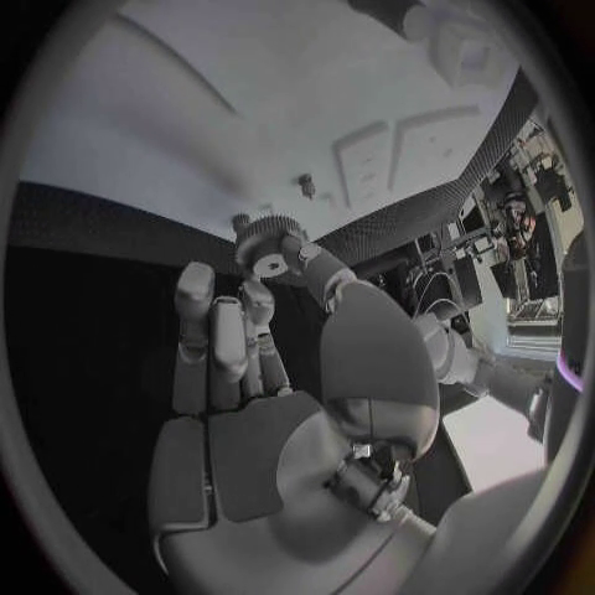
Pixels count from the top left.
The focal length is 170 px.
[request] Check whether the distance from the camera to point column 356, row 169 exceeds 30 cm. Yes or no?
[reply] No.
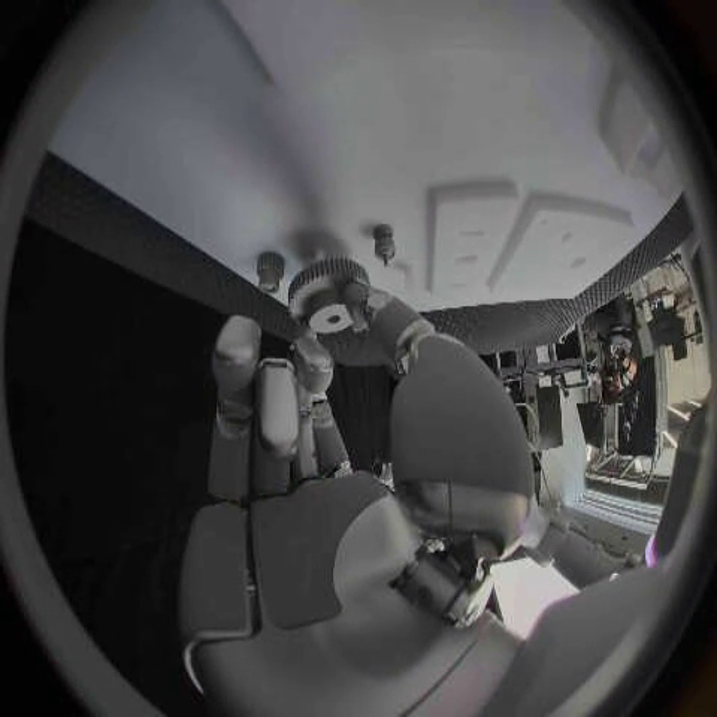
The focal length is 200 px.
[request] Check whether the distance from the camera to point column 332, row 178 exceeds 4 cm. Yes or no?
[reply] Yes.
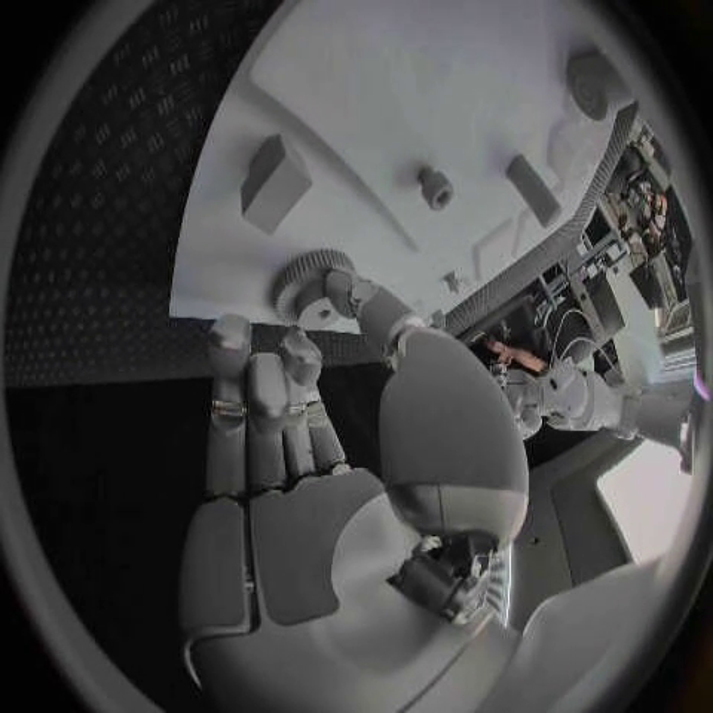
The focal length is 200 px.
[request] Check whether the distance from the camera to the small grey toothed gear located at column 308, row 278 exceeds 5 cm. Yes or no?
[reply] Yes.
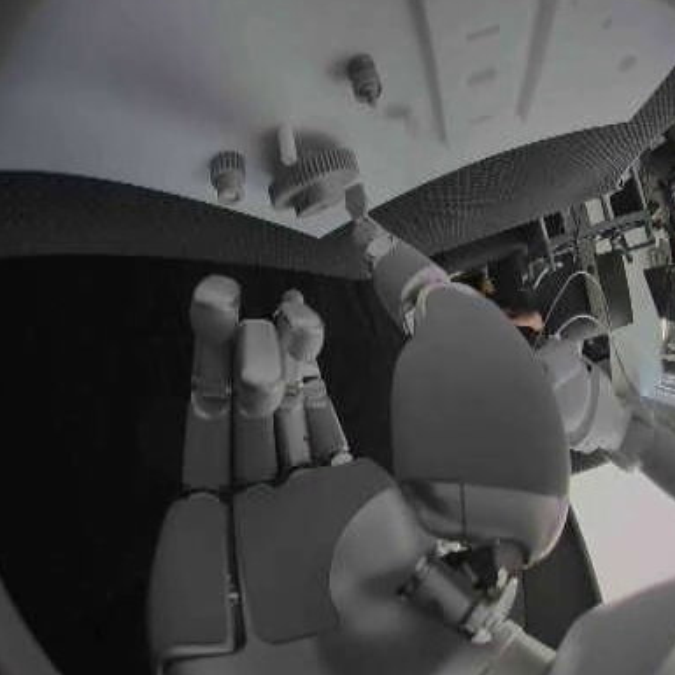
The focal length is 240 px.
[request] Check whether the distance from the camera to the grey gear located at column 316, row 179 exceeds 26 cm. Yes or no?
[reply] No.
